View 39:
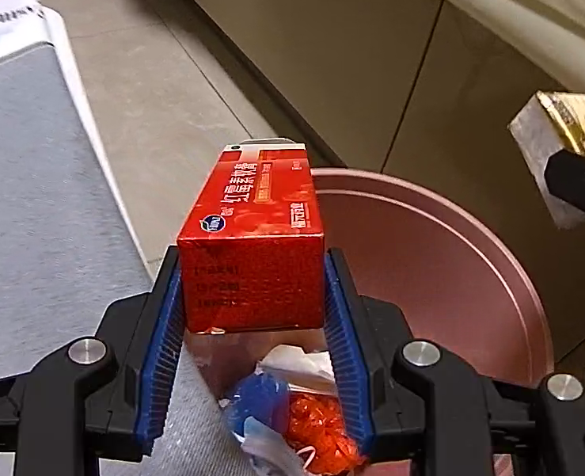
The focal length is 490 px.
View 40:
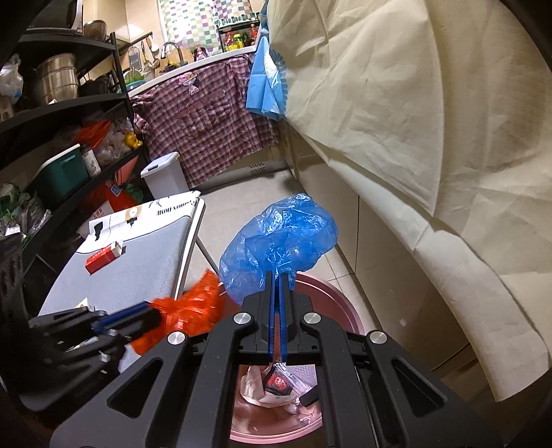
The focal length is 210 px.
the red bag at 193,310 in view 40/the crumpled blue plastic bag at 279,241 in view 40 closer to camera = crumpled blue plastic bag
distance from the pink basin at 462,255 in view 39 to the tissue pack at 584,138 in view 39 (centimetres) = 19.5
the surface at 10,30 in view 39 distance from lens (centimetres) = 33.0
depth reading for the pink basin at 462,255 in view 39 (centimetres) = 35.7
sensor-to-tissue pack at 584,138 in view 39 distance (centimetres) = 16.9
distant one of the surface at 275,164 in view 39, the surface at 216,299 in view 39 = surface at 275,164 in view 39
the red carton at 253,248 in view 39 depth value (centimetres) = 10.9
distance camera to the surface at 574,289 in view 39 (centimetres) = 38.0
